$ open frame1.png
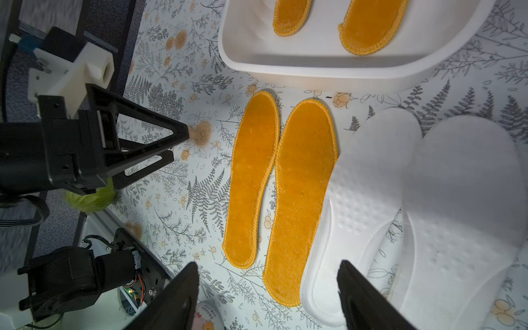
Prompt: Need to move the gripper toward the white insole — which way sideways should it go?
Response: Right.

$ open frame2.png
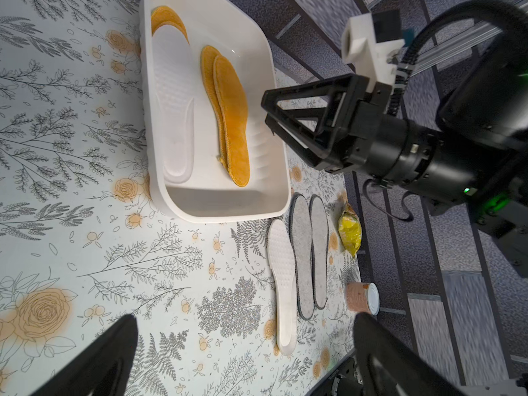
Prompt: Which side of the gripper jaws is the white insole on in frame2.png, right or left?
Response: Left.

